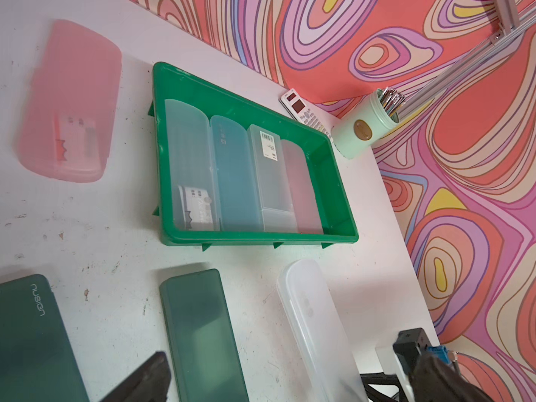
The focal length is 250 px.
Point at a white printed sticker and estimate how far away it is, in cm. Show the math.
Position in the image: (195, 197)
Edge pixels: (182, 208), (210, 207)
Apparent span = √((210 − 182)² + (208 − 207)²) = 28 px
Real span ≈ 3.5 cm
Distance = focal length × real span ÷ apparent span = 250 × 3.5 ÷ 28 = 31.2 cm
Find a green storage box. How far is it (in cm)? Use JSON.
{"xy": [177, 86], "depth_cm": 37.3}
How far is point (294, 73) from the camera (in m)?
0.67
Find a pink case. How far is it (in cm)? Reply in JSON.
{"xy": [64, 139], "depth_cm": 27.9}
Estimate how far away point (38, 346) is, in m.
0.21
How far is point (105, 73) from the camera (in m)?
0.34
